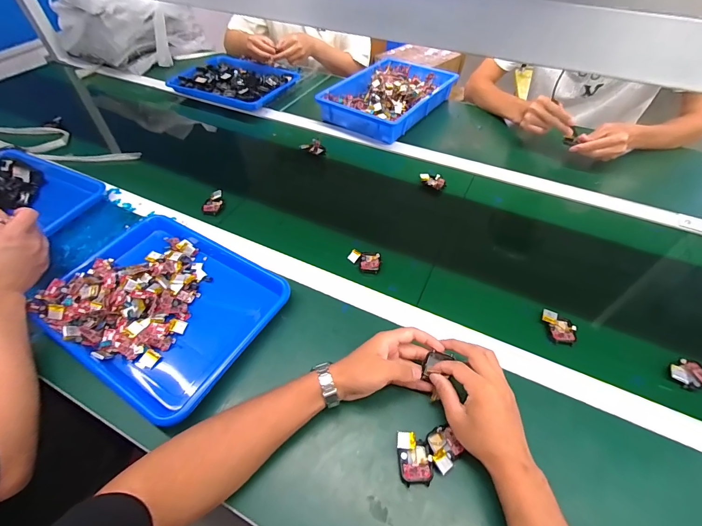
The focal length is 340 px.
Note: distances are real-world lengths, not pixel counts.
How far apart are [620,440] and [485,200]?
45.2cm

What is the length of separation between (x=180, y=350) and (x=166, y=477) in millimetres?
185

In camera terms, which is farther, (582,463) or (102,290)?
(102,290)

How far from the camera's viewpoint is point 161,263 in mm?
548

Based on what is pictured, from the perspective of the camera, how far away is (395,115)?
0.845m

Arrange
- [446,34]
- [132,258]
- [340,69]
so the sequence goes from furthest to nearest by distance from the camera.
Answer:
[340,69] → [132,258] → [446,34]

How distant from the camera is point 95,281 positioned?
53.0 cm

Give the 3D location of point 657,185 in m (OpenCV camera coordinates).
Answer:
(0.763, -0.195, 0.853)

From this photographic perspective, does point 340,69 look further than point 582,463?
Yes

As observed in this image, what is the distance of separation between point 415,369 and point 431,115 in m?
0.728

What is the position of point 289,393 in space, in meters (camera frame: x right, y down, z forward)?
(-0.071, 0.151, 0.396)

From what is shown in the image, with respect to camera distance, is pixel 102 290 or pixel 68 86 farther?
pixel 68 86

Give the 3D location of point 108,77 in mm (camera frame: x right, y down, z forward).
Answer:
(-794, -611, 1122)

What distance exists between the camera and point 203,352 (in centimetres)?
48.5

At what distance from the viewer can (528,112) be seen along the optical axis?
76.5 centimetres

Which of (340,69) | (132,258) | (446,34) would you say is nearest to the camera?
(446,34)

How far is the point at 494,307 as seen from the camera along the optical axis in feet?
1.784

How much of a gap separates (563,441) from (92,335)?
634mm

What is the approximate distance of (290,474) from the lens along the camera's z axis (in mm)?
399

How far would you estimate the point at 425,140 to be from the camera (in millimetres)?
850

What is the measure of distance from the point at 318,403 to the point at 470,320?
0.279 metres

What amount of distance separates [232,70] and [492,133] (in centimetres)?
74.8

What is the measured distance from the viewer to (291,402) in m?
0.393
